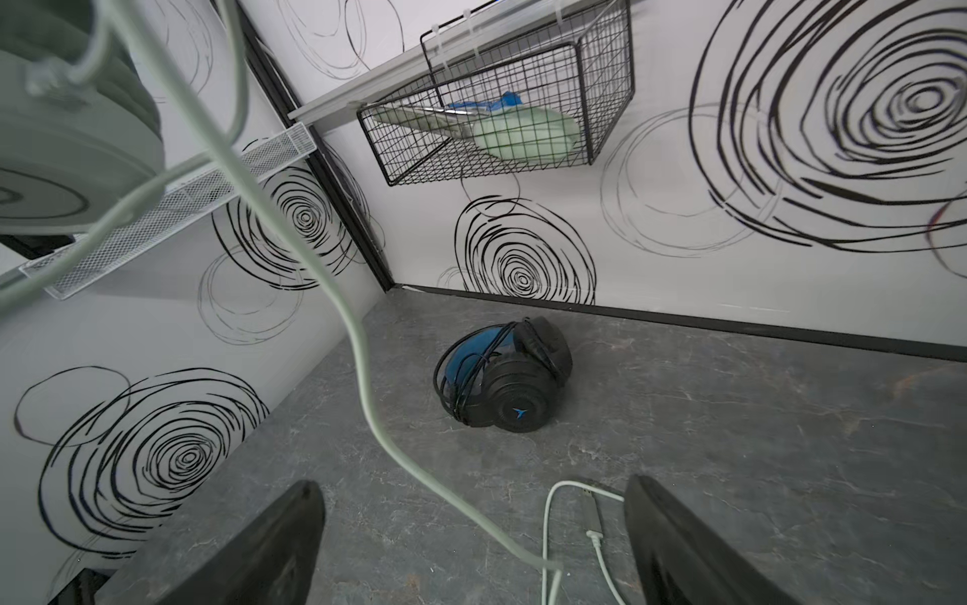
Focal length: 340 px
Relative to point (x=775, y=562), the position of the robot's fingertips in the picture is higher.
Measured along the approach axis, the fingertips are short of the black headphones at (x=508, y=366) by 281 mm.
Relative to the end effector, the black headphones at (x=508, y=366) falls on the right.
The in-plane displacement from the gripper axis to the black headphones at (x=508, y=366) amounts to 49 mm to the right and 172 mm down.
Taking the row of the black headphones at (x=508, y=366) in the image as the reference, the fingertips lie below it.
